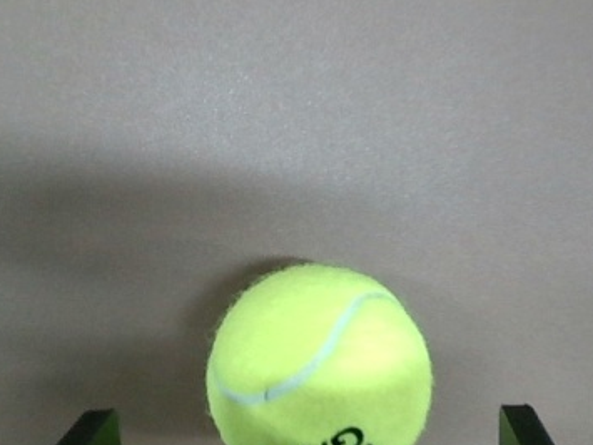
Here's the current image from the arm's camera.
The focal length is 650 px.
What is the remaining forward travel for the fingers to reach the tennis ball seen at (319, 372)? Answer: 0.5 inches
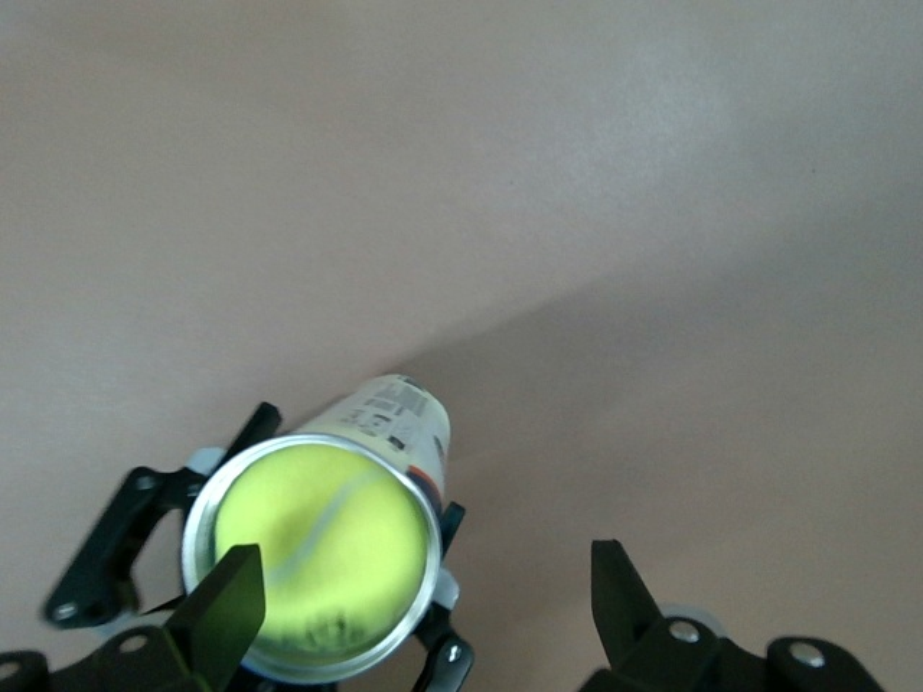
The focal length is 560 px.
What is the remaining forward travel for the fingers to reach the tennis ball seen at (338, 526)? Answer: 0.4 inches
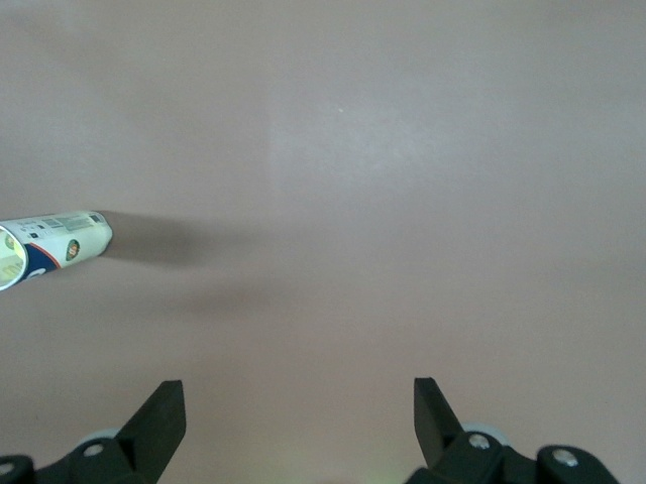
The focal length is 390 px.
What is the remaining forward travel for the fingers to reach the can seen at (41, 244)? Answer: 11.0 inches
